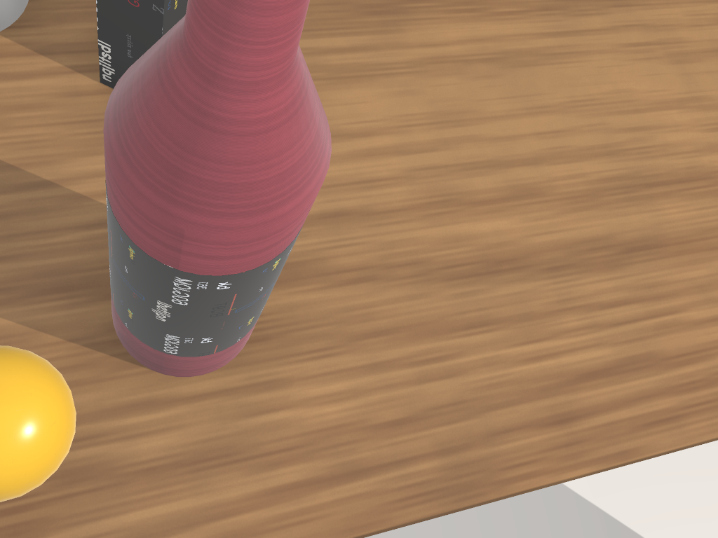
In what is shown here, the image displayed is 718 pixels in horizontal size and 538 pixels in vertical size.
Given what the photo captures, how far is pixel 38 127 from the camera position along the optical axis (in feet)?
1.503

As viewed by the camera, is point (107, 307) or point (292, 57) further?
point (107, 307)

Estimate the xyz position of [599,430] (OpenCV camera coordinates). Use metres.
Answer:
(0.141, 0.095, 0.480)

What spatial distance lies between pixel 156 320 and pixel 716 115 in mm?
447

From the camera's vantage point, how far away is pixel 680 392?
1.651 ft

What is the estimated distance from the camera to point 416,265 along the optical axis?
48.8 centimetres

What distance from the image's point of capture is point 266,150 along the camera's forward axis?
24.3 cm

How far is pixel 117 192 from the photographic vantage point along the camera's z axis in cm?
27.1

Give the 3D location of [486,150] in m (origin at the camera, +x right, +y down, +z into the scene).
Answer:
(0.083, -0.077, 0.532)

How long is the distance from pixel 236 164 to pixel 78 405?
221mm

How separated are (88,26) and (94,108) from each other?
5.7 centimetres

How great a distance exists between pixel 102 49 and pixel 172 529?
257 millimetres

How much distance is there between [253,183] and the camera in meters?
0.249

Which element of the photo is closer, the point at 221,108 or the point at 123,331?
the point at 221,108

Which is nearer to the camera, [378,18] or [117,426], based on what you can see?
[117,426]

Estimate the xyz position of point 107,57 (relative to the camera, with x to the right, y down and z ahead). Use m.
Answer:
(-0.139, -0.117, 0.452)

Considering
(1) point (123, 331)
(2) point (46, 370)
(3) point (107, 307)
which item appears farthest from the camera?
(3) point (107, 307)

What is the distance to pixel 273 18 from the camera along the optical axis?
20.0cm

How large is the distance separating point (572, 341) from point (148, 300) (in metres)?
0.273

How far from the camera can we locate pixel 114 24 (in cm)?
42.3

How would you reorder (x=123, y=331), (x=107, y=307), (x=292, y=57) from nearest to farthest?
(x=292, y=57) < (x=123, y=331) < (x=107, y=307)

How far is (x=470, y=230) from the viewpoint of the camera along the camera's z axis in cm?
50.7
